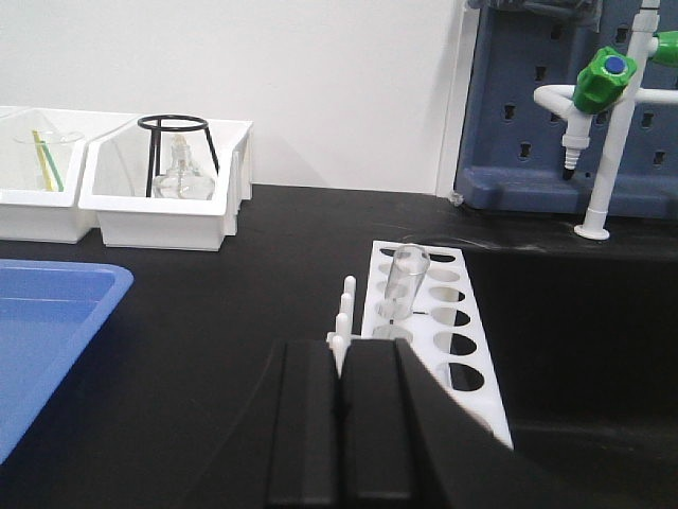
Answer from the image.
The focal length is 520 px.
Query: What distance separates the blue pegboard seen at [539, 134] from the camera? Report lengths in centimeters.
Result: approximately 78.2 cm
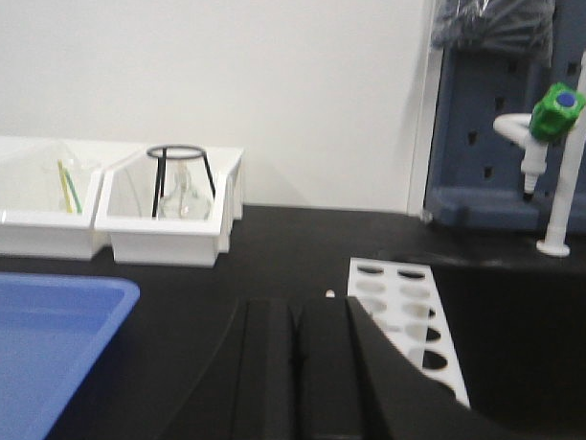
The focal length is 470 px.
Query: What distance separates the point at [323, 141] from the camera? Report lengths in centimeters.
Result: approximately 82.0 cm
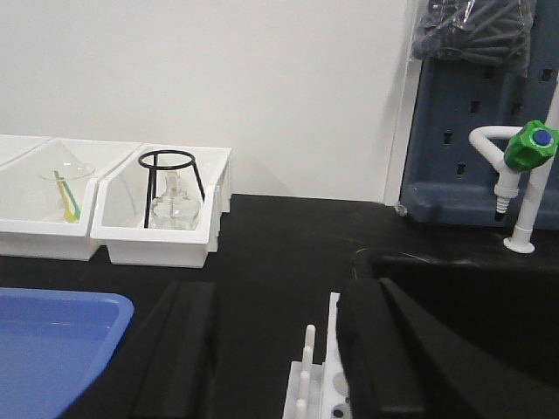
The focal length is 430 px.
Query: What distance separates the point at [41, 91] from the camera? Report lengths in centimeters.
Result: approximately 78.6 cm
